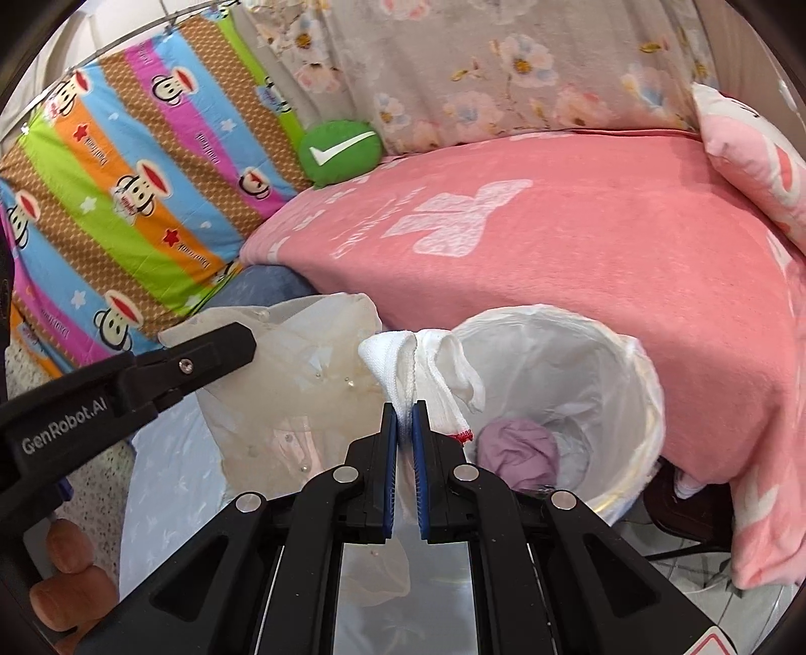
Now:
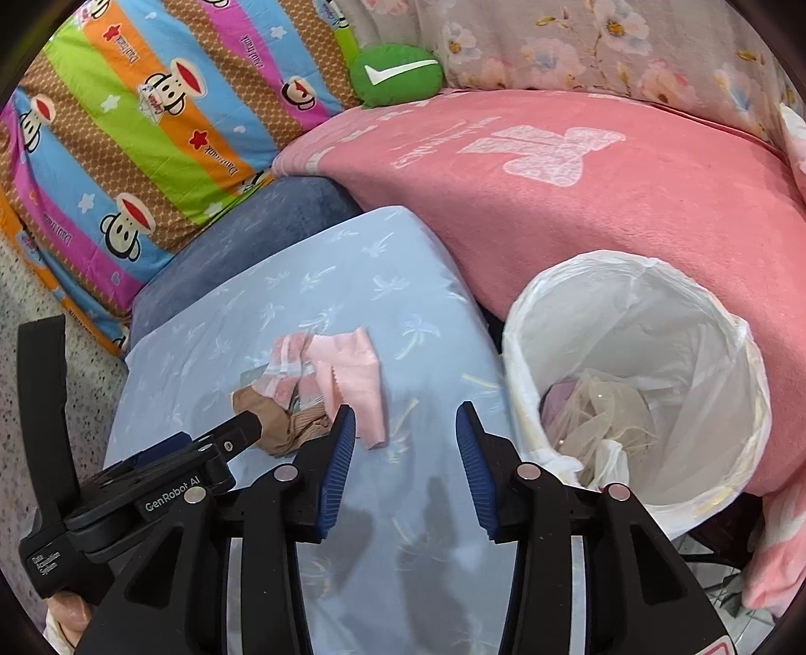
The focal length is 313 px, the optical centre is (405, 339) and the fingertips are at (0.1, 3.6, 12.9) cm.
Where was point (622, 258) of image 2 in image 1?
[507, 312]
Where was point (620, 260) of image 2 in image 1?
[505, 314]
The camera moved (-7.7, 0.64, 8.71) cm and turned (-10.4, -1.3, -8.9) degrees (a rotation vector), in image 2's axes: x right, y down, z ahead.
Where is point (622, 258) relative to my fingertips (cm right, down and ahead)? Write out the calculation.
In image 1: (507, 312)
Lens distortion: too large to triangulate
Depth by eye ≈ 24.0 cm
Right of the camera ≈ 20.9 cm
Down from the camera ≈ -7.8 cm
Offset = (right, down, depth) − fingertips = (20.9, -7.8, 24.0) − (0.1, 3.6, 12.9) = (20.8, -11.4, 11.1) cm
Between the fingers? no
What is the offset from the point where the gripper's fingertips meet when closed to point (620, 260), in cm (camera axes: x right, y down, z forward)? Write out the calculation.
In image 1: (505, 314)
Lens distortion: too large to triangulate
Depth by eye ≈ 24.2 cm
Right of the camera ≈ 20.7 cm
Down from the camera ≈ -7.6 cm
Offset = (right, down, depth) − fingertips = (20.7, -7.6, 24.2) − (0.1, 3.6, 12.9) = (20.6, -11.2, 11.3) cm
Between the fingers? no
